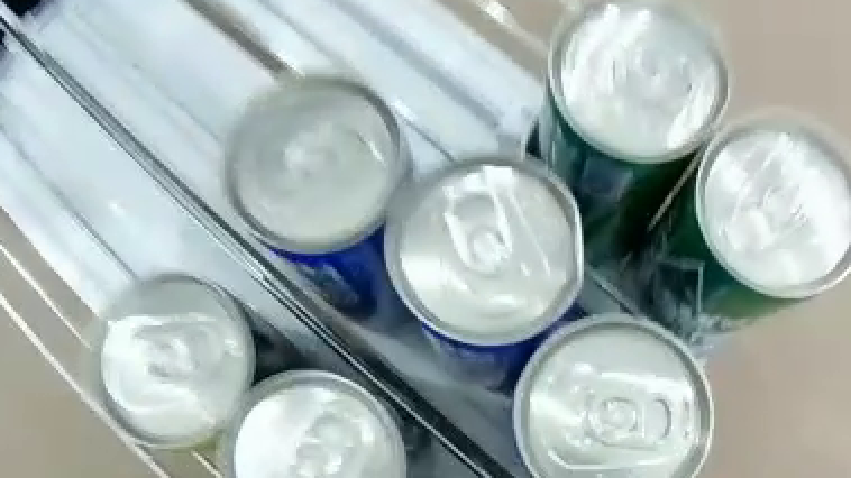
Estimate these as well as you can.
What's the actual width across the can tops at column 483, row 247, in centimeters? 5.1 cm
Distance of the can tops at column 483, row 247 from the lens, in centimeters? 20.9 cm
